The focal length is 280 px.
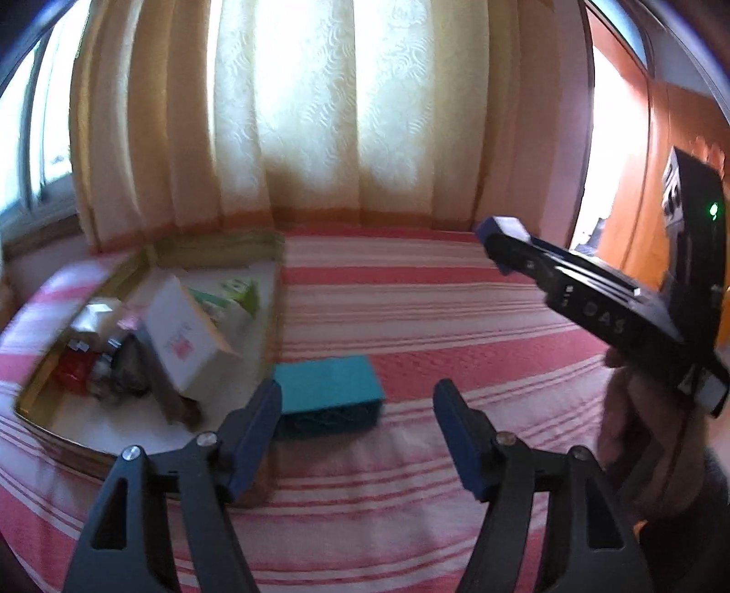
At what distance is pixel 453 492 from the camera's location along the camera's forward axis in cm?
13.0

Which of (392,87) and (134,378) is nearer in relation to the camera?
(134,378)

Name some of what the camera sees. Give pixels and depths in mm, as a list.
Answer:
- teal box (329, 388): 156 mm

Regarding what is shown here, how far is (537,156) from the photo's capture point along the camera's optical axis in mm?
481

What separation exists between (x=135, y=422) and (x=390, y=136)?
1.732 feet

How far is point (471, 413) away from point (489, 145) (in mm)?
578

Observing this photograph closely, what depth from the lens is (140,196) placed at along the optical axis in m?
0.349

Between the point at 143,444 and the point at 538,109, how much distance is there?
2.686ft

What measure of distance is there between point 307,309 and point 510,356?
20.5 cm

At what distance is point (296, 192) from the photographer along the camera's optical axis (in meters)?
0.458

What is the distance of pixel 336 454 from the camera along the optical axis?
5.92 inches

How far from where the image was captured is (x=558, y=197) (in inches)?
24.92

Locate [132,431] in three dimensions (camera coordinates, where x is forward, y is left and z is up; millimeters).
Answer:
(127, 149, -79)

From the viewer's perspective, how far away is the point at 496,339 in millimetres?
257

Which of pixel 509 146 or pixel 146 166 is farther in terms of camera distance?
pixel 509 146

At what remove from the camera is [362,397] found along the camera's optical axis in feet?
0.502

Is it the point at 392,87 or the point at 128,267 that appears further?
the point at 392,87

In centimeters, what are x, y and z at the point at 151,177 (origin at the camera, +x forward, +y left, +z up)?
(34.1, 35.4, 23.2)
